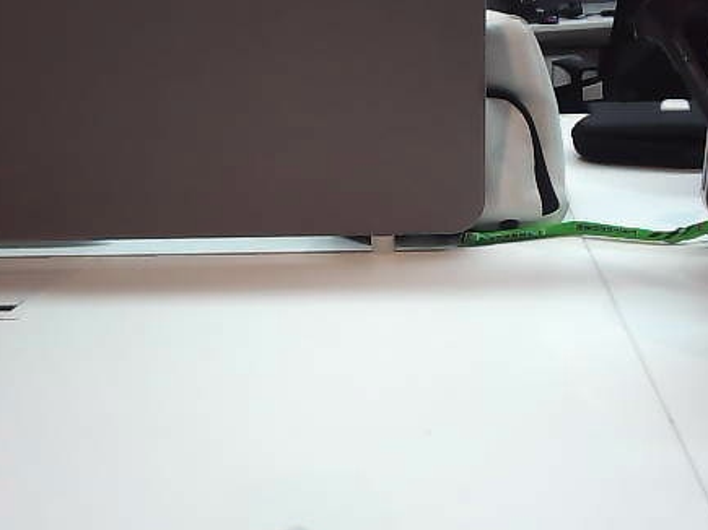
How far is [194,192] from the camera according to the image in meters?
0.729

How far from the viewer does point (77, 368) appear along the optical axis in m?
0.551

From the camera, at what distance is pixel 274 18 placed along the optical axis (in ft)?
2.155

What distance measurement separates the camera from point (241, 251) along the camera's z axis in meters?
0.772

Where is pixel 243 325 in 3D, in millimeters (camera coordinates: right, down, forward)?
(-90, 50, 604)

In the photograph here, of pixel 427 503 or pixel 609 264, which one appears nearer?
pixel 427 503

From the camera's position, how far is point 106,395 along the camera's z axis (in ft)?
1.681

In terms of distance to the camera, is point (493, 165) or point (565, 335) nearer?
point (565, 335)

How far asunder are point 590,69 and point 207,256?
3.059 m

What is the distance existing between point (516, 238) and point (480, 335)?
22.0cm

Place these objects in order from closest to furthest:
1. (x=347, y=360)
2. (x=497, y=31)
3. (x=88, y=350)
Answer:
(x=347, y=360) < (x=88, y=350) < (x=497, y=31)

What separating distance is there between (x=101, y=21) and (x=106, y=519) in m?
0.466

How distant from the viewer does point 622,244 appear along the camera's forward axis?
724mm

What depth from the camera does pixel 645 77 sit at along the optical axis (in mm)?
3019

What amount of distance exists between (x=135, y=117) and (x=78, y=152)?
0.071 m

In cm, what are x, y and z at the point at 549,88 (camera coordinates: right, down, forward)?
(19.8, -17.9, 74.7)

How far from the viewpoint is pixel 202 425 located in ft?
1.539

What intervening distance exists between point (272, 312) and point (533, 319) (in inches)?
8.38

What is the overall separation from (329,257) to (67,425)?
1.062 ft

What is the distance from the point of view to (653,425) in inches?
17.25

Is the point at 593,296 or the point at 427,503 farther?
the point at 593,296

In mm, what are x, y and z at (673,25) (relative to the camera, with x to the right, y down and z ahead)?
(267, -201, 617)

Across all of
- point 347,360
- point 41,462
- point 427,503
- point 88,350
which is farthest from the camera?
point 88,350
